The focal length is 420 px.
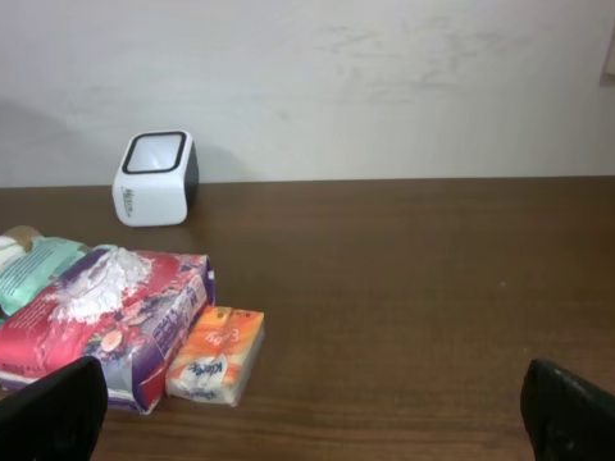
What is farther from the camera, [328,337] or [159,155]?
[159,155]

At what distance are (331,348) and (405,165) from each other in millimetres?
364

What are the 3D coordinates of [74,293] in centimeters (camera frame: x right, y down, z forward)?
(-17.2, 4.7, 30.6)

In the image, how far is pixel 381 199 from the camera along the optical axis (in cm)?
56.4

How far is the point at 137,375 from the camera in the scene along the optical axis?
266 millimetres

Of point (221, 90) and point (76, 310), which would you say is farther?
point (221, 90)

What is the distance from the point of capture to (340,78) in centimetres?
56.1

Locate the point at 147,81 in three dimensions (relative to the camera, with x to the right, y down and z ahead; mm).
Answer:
(-224, -210, 582)

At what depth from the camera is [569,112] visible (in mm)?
559

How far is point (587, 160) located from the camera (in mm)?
591

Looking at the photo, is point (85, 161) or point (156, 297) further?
point (85, 161)

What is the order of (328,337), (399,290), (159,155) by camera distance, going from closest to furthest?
(328,337) → (399,290) → (159,155)

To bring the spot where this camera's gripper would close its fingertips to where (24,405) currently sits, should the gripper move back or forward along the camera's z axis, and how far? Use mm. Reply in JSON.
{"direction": "back", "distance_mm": 24}

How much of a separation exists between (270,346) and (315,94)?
371 millimetres

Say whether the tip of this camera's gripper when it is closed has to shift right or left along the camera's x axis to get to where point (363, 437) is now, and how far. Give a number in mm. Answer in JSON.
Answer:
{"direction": "right", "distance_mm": 35}

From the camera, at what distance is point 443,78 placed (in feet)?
1.808

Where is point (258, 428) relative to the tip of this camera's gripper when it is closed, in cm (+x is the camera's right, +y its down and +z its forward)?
(-3.3, 9.6, 17.9)

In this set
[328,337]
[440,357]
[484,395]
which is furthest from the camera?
[328,337]

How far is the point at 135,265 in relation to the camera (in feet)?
1.093

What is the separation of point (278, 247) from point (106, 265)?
0.190 meters

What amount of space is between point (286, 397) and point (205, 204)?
1.148 ft

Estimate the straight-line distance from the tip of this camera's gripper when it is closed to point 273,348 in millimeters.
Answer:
250

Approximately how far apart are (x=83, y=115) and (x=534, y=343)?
0.642 meters

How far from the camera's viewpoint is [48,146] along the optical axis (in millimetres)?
643

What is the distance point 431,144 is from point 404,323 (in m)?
0.331

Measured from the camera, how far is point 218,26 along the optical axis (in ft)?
1.772

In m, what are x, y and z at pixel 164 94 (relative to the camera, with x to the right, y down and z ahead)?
(-0.203, -0.194, 0.589)
